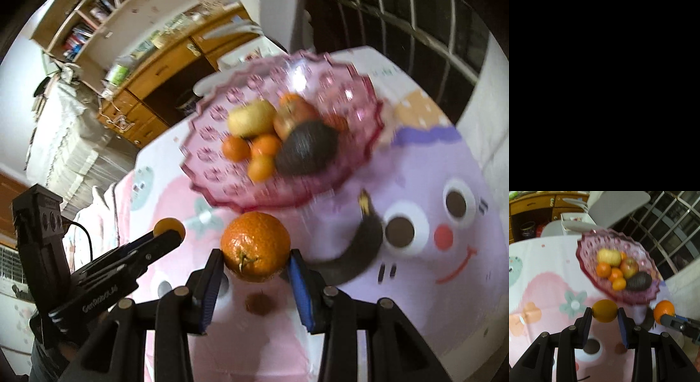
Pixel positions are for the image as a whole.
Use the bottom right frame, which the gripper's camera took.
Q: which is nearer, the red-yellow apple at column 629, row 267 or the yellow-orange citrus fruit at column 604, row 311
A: the yellow-orange citrus fruit
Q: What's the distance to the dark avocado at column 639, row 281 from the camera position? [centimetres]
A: roughly 23.0 centimetres
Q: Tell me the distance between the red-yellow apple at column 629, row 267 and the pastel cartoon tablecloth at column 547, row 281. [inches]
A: roughly 8.9 inches
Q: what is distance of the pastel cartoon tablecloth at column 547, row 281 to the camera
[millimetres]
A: roughly 207 millimetres
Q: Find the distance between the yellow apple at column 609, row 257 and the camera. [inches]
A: roughly 9.4 inches
